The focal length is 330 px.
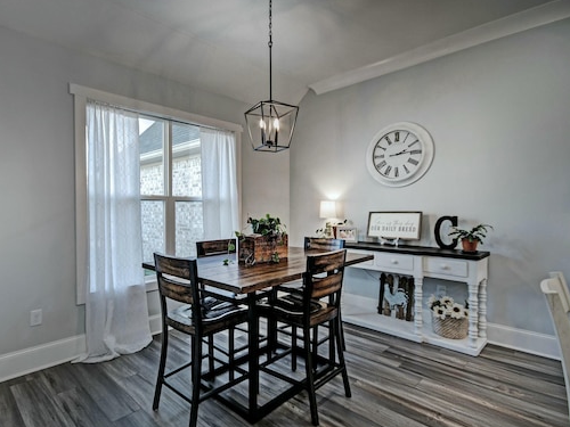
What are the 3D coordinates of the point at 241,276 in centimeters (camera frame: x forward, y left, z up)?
(197, 27, -38)

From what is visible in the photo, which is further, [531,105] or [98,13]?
[531,105]

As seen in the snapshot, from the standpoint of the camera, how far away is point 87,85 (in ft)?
9.23

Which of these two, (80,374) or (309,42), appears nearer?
(80,374)

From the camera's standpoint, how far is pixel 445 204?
3.64 meters

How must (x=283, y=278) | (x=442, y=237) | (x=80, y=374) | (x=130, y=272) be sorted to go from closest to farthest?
(x=283, y=278), (x=80, y=374), (x=130, y=272), (x=442, y=237)

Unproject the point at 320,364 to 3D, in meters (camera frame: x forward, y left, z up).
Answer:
(2.72, -0.27, -1.22)

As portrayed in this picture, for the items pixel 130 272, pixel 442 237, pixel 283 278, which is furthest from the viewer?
pixel 442 237

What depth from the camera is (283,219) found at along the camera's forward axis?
491cm

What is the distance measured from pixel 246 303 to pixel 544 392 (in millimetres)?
2196

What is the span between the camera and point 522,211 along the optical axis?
3.24 meters

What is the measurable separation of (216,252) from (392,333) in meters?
1.99

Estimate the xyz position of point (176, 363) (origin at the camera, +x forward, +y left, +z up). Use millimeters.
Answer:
(2724, 923, -1263)

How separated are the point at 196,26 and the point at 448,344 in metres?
3.75

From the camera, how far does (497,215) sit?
3.36 meters

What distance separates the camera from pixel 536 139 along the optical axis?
3.17 meters

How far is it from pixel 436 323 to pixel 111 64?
4009 mm

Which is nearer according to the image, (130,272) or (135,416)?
(135,416)

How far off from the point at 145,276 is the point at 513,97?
395 centimetres

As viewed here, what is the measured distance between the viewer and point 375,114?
4072 millimetres

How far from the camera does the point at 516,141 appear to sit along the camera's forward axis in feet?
10.7

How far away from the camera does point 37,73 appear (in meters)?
2.50

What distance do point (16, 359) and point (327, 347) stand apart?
8.59ft
